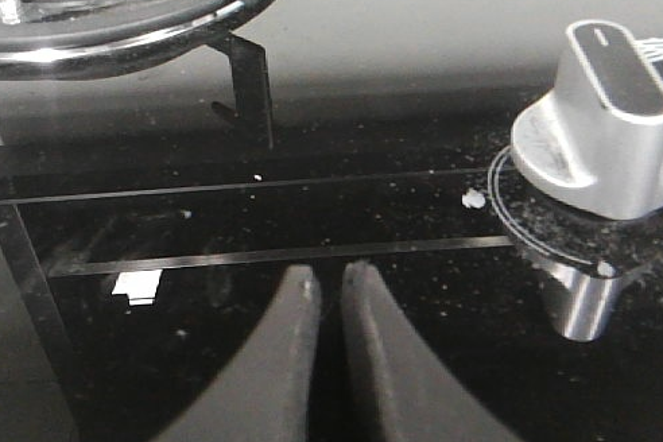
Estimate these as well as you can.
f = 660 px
### How far away along the pointing direction is the silver knob @ x=598, y=144 from the gripper fingertips? No need to be exact.
roughly 4 centimetres

### Horizontally speaking, is the silver knob @ x=598, y=144 right of the tool tip? True or false?
true

